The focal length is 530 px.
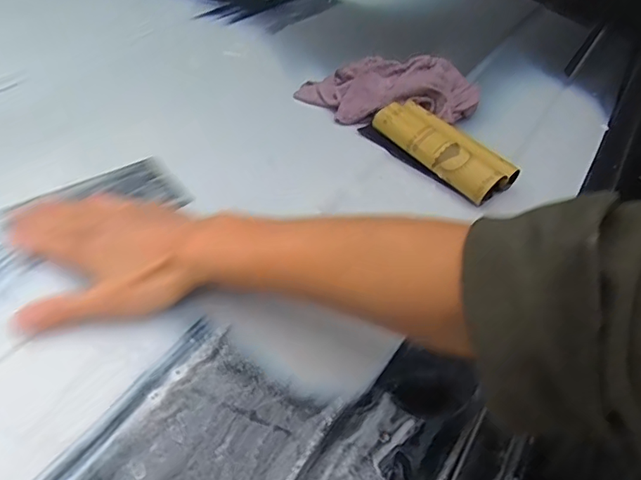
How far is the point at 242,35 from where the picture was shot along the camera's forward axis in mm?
719

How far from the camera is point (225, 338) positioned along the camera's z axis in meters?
0.364

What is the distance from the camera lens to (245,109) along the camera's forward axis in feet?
1.944

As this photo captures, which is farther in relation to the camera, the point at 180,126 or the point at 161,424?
the point at 180,126

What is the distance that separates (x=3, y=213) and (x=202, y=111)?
24.2cm

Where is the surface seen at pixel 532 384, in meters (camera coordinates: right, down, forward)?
(0.096, 0.066, 0.240)

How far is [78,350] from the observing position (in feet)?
1.090

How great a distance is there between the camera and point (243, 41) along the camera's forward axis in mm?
704

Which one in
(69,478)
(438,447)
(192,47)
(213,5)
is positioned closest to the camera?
(69,478)

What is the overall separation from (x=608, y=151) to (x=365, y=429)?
46.6 cm

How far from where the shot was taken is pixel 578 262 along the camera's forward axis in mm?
217

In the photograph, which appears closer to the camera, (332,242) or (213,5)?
(332,242)

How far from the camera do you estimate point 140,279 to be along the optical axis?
34.6cm

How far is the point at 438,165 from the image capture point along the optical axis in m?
0.510

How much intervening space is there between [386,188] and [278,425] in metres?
0.263

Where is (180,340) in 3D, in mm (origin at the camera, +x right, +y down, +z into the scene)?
(-94, 67, 356)

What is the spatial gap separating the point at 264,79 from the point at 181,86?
99mm

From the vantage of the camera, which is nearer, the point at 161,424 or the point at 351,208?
the point at 161,424

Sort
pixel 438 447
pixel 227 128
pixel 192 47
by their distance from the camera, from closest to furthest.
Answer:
pixel 438 447, pixel 227 128, pixel 192 47

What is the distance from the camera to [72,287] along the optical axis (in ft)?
1.160

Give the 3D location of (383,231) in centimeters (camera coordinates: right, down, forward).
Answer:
(3.5, -0.5, 29.0)

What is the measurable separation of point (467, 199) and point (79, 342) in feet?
1.159
